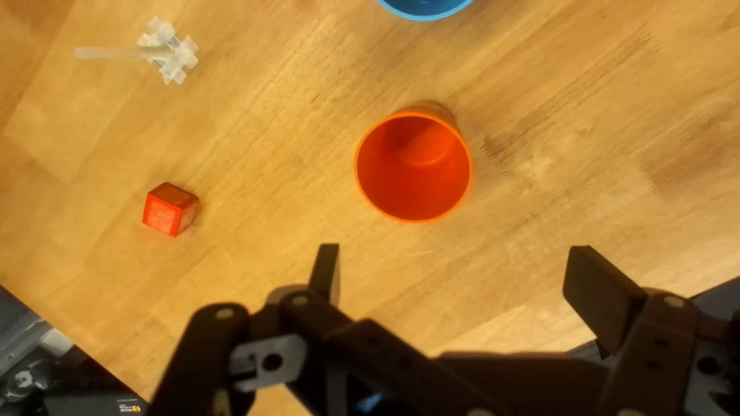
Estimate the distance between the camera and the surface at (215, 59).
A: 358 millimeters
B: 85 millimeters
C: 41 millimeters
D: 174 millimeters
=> A
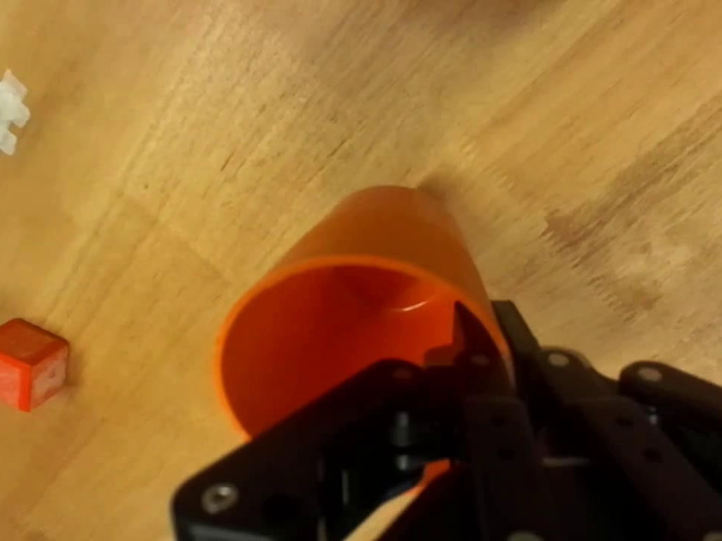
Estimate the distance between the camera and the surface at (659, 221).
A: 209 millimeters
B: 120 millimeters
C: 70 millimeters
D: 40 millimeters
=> A
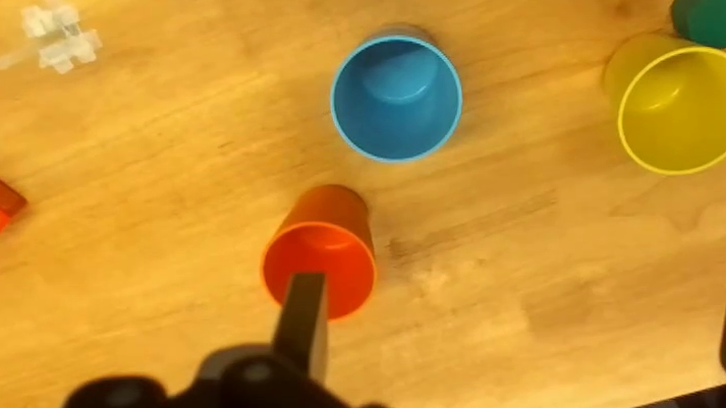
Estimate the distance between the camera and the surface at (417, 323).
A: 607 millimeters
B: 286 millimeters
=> A
